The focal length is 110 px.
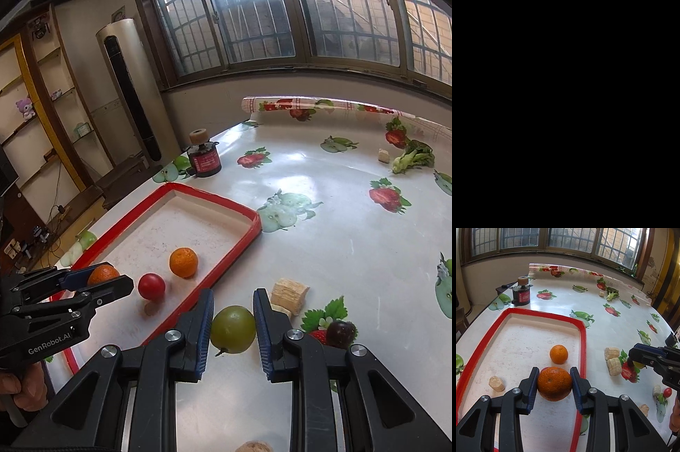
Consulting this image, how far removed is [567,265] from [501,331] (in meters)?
1.210

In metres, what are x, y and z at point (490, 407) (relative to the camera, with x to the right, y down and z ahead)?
(-0.055, 0.051, 0.053)

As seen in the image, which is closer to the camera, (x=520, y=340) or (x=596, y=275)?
(x=520, y=340)

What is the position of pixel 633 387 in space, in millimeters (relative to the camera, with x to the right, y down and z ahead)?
(155, 107, 202)

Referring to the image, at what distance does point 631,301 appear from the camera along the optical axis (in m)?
0.574

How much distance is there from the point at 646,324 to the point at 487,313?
2.072 feet

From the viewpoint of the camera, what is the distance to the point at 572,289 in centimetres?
46.3

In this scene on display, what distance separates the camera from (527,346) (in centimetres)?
21.6

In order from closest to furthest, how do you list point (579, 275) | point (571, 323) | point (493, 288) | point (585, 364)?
point (585, 364) < point (571, 323) < point (579, 275) < point (493, 288)

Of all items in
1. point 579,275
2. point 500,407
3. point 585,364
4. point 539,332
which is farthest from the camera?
point 579,275

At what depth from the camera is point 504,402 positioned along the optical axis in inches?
2.28

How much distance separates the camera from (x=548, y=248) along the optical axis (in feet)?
3.204

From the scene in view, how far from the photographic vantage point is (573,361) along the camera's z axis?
0.711 feet

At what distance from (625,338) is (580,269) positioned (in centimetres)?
39.5

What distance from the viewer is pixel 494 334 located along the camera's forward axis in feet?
0.677

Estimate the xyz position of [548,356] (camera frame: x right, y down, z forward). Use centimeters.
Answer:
(-3.8, 3.4, 21.1)

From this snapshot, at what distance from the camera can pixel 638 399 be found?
0.599ft

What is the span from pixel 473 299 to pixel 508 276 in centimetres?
94.1

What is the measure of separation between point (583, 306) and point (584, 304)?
0.022 meters

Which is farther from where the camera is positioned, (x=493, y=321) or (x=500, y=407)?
(x=493, y=321)

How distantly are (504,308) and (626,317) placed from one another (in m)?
0.456

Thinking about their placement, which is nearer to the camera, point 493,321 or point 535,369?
point 535,369

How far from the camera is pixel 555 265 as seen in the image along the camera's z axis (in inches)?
17.29
